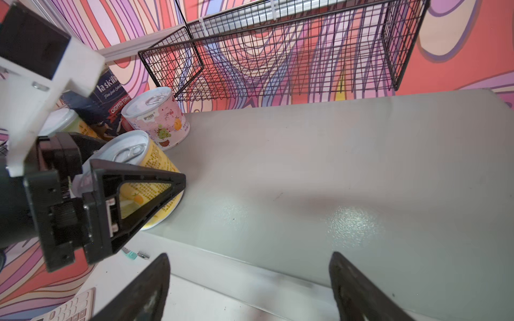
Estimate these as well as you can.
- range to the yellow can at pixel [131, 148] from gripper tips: 148 millimeters
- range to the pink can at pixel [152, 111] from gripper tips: 221 millimeters
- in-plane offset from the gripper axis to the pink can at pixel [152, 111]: left by 122 millimeters and up by 33 millimeters
